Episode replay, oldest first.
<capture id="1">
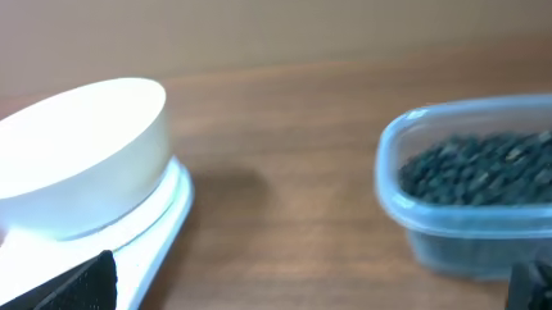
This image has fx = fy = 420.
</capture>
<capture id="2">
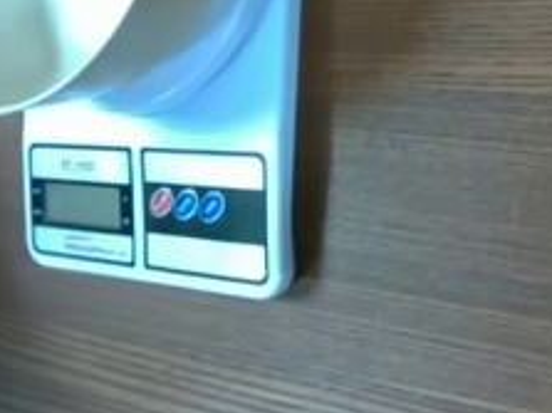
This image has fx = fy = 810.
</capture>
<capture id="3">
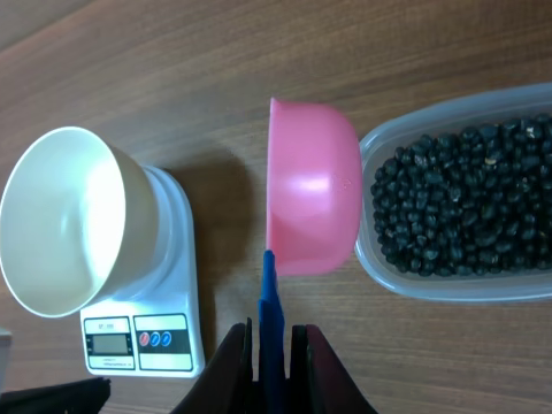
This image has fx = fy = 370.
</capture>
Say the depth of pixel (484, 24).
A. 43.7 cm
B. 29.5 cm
B. 29.5 cm
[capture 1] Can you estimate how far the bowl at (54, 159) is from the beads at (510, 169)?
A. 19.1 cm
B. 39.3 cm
B. 39.3 cm
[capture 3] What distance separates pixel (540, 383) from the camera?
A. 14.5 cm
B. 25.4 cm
B. 25.4 cm
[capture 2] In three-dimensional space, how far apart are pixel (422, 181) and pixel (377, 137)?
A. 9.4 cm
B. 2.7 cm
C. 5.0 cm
B. 2.7 cm
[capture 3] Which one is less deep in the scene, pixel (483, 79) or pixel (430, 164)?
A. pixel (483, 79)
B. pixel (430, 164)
B. pixel (430, 164)
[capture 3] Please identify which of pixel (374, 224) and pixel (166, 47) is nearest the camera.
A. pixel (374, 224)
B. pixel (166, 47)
A. pixel (374, 224)
